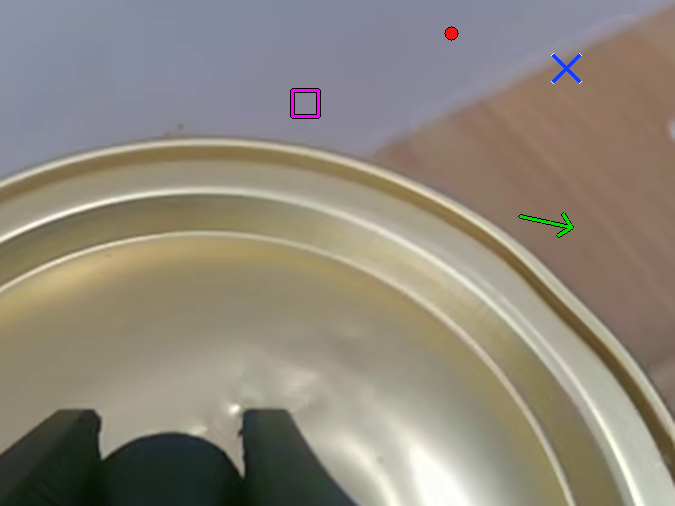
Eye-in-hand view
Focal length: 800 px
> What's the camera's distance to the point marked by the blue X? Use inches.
About 15.4 inches.
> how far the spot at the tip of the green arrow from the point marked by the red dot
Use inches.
About 4.1 inches.
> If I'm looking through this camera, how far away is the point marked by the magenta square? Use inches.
About 14.5 inches.
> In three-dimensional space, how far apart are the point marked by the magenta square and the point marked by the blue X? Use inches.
About 5.0 inches.
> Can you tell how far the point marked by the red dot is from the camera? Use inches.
About 14.7 inches.
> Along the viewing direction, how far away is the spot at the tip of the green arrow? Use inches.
About 13.8 inches.
